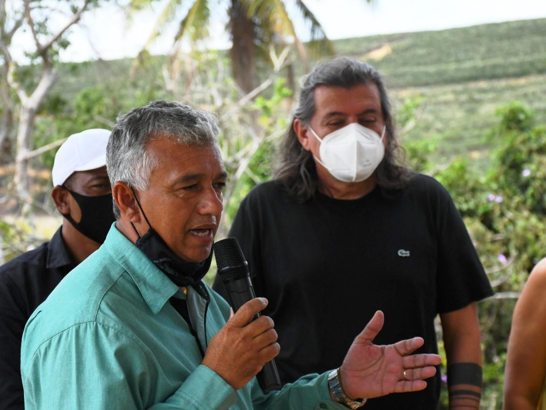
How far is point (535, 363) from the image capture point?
243 cm

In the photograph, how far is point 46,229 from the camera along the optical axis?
8.37 meters

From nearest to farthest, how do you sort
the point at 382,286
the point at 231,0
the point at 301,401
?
the point at 301,401 < the point at 382,286 < the point at 231,0

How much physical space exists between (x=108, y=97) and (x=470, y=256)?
32.7 feet

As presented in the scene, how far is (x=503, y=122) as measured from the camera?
890cm

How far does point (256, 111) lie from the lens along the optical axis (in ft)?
37.6

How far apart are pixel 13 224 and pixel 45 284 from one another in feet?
12.7

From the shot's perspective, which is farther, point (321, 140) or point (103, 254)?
point (321, 140)

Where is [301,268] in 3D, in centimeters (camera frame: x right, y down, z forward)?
(11, 24, 263)

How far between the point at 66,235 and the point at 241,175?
486 cm

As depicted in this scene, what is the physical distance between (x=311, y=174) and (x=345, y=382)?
110cm

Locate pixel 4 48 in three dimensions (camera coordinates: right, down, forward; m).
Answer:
(-2.79, -1.62, 7.30)

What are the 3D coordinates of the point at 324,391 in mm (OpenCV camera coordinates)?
(152, 546, 2038)

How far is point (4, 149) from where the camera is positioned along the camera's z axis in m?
9.67

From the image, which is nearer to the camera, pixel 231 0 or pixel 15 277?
pixel 15 277

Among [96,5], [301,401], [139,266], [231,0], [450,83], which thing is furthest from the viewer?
[450,83]

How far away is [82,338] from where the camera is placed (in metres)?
1.44

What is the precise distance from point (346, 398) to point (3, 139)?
761 centimetres

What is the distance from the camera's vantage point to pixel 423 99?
29.7 ft

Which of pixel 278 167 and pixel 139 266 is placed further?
pixel 278 167

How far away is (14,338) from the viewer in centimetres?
217

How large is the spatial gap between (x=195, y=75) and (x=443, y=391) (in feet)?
14.7

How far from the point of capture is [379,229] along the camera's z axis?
2676 millimetres
